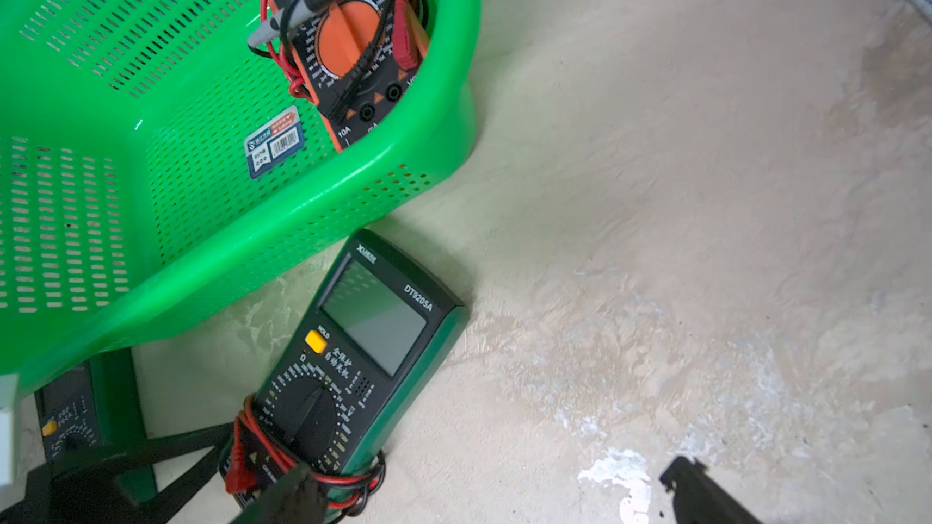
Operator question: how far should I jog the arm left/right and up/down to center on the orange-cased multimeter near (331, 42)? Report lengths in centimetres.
About 9.8 cm to the left and 10.9 cm up.
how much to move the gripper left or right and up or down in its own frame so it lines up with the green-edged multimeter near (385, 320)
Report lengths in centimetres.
To line the gripper up with the green-edged multimeter near (385, 320) in its own frame, it should move 6.1 cm to the left and 2.1 cm down.
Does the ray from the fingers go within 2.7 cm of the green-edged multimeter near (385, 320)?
No
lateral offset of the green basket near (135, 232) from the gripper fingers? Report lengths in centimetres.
31.0 cm to the left to line up with the green basket near (135, 232).
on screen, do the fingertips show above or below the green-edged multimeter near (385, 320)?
In the photo, the fingertips are below the green-edged multimeter near (385, 320).
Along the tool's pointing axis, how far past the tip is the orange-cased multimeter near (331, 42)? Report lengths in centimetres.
19.1 cm ahead.
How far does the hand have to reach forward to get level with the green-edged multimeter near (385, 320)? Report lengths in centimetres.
Something like 10.9 cm.
